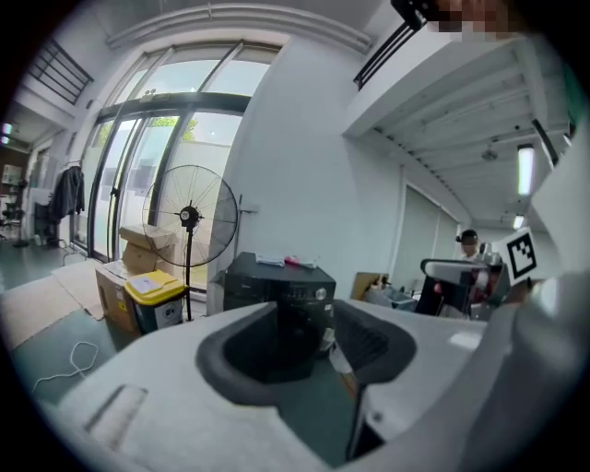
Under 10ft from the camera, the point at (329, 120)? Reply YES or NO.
YES
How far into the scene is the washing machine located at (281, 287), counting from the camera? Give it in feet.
2.2ft
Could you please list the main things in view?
Standing fan, cardboard boxes, yellow-lidded bin, black front-loading machine, glass doors, hanging jacket, white cable, person, black-and-white marker.
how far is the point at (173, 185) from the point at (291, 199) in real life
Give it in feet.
3.9ft
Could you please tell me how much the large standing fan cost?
I can't tell the fan's price from the photo.
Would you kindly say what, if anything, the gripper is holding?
The gripper doesn't appear to be holding anything.
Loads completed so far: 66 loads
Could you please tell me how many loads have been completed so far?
66 loads
